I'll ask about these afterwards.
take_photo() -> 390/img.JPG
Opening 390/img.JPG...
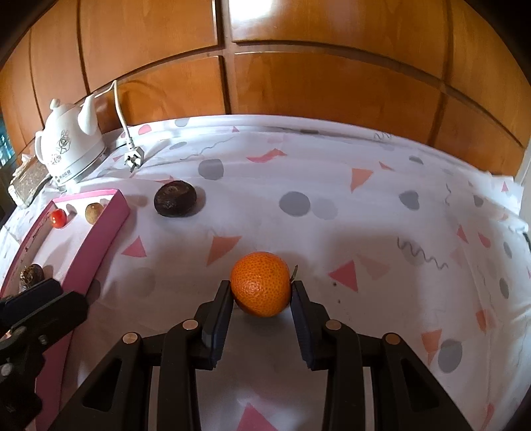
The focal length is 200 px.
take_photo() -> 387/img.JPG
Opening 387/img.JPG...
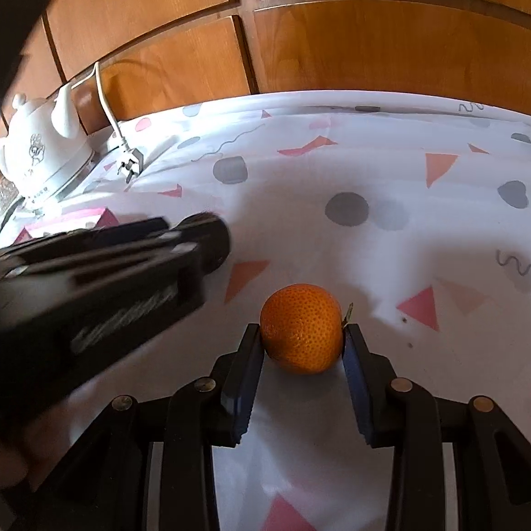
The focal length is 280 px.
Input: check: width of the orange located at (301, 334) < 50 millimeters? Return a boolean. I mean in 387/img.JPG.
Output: true
